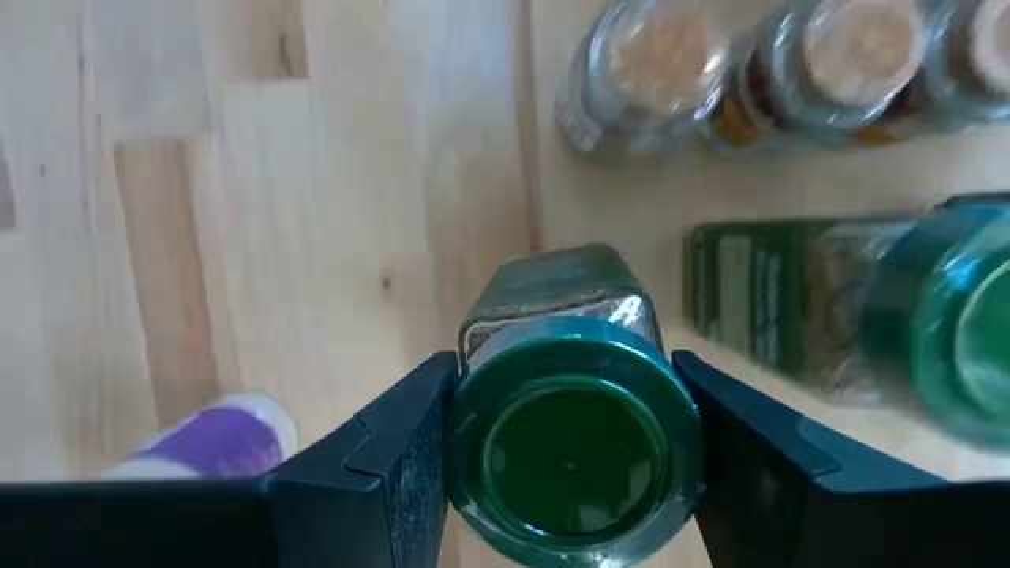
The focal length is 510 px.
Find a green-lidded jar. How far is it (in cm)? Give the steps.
Location: (572, 434)
Edge pixels: (450, 406), (696, 406)
Span in the image = 696 - 450 = 246 px
Actual span: about 3.9 cm
Depth = focal length * actual span / span in the image = 510 * 3.9 / 246 = 8.1 cm
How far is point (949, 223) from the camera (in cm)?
10.0
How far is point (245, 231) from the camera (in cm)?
22.6
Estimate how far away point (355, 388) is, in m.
0.24
